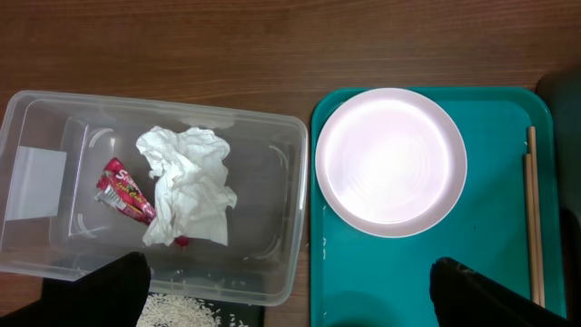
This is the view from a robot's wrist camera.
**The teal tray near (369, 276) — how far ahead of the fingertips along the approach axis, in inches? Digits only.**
7.9

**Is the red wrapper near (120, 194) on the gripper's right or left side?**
left

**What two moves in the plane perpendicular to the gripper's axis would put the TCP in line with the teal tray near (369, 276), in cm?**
right by 10.0, down by 21.9

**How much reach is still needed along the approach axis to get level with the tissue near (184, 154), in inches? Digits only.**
9.7

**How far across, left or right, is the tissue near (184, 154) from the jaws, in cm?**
left by 12.6

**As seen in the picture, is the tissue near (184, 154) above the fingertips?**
yes

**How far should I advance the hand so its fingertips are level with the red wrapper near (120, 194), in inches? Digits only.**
9.0

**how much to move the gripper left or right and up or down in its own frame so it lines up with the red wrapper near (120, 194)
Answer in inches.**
left by 8.1, down by 4.6

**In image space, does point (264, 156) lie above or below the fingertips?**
above

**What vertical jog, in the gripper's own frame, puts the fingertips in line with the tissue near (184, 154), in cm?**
down by 7.1

